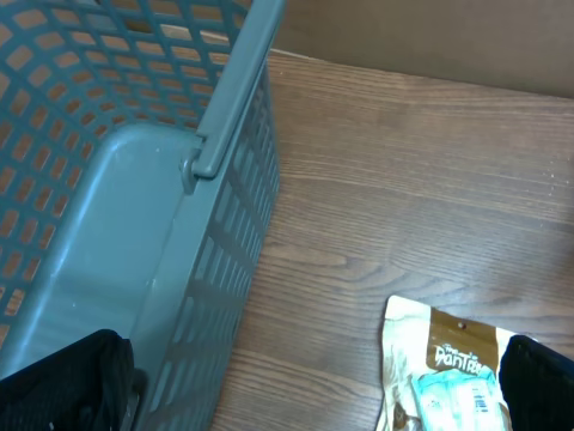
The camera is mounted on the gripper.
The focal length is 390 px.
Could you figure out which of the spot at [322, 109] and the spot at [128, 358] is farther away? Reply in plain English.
The spot at [322, 109] is further away.
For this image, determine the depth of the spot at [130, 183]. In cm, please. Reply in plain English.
I'd say 47.8cm.
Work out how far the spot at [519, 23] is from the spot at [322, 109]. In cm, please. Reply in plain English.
My estimate is 23.4cm.
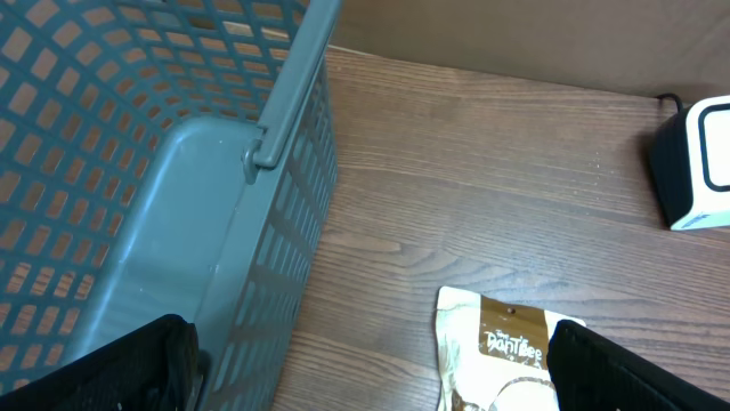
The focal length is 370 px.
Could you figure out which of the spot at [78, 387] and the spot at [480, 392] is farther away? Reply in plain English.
The spot at [480, 392] is further away.
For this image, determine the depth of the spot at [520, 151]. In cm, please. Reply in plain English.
I'd say 45.6cm.
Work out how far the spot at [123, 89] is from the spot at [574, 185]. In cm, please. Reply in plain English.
My estimate is 51.0cm.
